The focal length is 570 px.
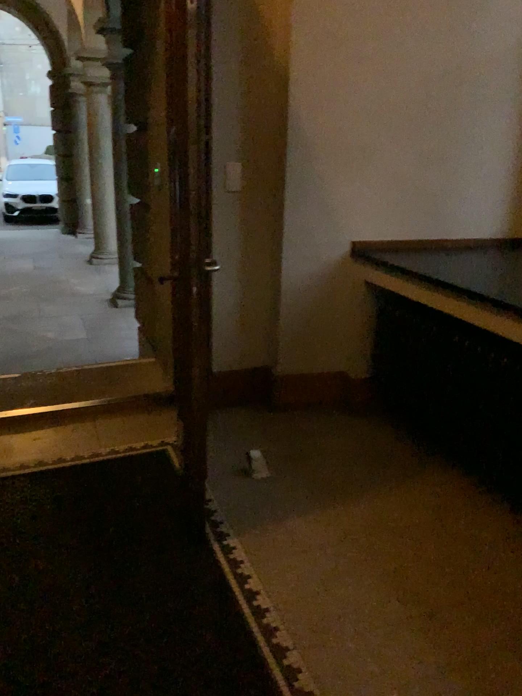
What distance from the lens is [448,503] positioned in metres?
2.43

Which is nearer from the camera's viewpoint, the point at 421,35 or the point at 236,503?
the point at 236,503

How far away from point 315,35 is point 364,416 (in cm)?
193

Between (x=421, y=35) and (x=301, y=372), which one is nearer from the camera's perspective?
(x=421, y=35)

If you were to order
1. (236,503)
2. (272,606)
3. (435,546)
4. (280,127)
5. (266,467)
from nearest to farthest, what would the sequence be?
(272,606) < (435,546) < (236,503) < (266,467) < (280,127)

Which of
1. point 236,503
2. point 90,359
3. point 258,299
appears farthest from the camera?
point 90,359

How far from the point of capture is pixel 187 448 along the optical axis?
206cm

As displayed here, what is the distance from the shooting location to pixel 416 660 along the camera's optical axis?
5.52 feet

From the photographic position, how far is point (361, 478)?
2.60 m

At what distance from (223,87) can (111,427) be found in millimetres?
1776

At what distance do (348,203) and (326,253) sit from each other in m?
0.27

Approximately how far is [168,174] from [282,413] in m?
1.76

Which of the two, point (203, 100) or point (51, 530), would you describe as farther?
point (51, 530)

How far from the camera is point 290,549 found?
2.12 meters

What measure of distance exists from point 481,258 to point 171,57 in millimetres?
2179

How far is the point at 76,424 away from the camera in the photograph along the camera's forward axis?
9.83ft

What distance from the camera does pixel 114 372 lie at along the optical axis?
11.7ft

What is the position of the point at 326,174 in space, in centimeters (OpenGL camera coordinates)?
(33, 84, -290)

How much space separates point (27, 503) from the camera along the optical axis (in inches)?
92.9

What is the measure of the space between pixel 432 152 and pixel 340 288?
0.84 meters

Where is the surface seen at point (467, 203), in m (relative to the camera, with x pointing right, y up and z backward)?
(1.13, 0.74, -3.13)

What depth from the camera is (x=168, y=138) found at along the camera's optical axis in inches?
67.8

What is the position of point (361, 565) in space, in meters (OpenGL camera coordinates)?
(0.36, -0.80, -2.05)
